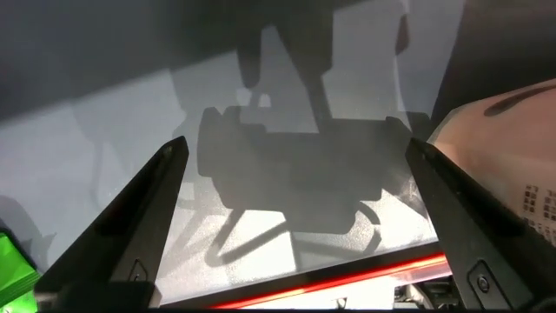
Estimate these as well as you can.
Q1. Let me know the depth of the spot at pixel (316, 191). I need it in cm. Number only.
A1. 16.5

Q2. What depth would a depth sensor at the camera report for the spot at pixel (152, 263) (cm)? Number only.
A2. 9.4

Q3. the depth at the spot at pixel (69, 127) (cm)? Number only.
A3. 16.7

Q4. Depth to the spot at pixel (466, 105), please. I need it in cm. Number only.
A4. 14.4

